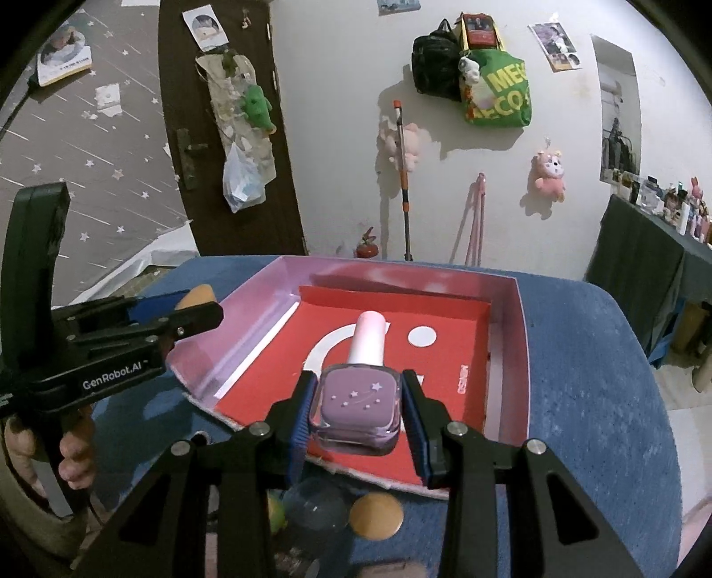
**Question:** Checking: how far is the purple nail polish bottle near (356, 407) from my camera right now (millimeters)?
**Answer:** ~98 mm

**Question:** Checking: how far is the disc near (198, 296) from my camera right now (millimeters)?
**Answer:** ~174 mm

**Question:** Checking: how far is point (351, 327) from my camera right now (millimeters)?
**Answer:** ~338 mm

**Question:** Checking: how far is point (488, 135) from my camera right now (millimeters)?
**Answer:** ~1012 mm

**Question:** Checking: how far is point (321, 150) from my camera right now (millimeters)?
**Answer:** ~1345 mm

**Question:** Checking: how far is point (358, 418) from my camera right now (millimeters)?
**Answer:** ~94 mm

